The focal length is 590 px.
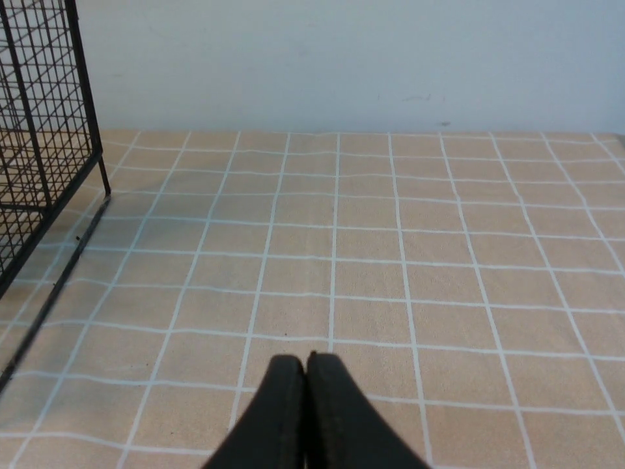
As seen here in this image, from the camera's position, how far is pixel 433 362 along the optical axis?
34.5 cm

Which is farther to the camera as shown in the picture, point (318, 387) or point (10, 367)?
point (10, 367)

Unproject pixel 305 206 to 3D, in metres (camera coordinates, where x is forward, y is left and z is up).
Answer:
(0.476, 0.006, 0.022)

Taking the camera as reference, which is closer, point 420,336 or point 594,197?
point 420,336

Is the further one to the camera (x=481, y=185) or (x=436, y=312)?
(x=481, y=185)

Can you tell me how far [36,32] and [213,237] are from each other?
25.9 centimetres

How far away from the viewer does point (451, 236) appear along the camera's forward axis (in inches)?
17.57

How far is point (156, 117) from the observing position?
1.928 ft

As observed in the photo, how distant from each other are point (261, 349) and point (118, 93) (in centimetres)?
34.3

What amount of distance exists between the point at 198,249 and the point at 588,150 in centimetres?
37.4

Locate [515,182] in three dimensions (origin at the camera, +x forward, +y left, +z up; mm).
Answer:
(512, -172, 44)

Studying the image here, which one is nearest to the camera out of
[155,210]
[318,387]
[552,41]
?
[318,387]

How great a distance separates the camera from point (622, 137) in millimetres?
587

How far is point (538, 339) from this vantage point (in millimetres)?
362

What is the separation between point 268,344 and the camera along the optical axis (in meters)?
0.35

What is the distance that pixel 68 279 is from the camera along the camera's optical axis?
39.5cm

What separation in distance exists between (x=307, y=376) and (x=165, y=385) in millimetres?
244

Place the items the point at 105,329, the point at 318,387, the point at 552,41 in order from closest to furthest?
the point at 318,387 → the point at 105,329 → the point at 552,41

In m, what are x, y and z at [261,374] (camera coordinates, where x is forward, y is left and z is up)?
(0.333, 0.029, -0.080)

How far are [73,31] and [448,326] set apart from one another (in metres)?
0.33

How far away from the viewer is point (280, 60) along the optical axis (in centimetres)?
55.5

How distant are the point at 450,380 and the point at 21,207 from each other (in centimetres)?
31.5

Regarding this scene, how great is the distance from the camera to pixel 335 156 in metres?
0.55
